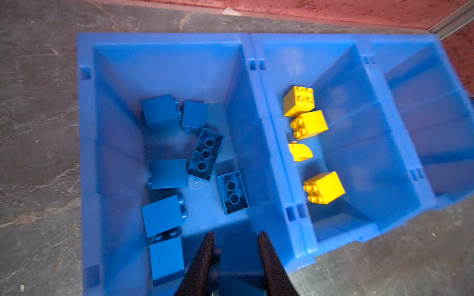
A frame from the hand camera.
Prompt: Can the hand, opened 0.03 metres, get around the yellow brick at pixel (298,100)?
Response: No.

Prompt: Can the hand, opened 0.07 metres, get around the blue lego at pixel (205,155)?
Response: Yes.

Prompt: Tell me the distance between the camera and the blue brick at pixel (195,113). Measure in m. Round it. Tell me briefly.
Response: 0.24 metres from the camera.

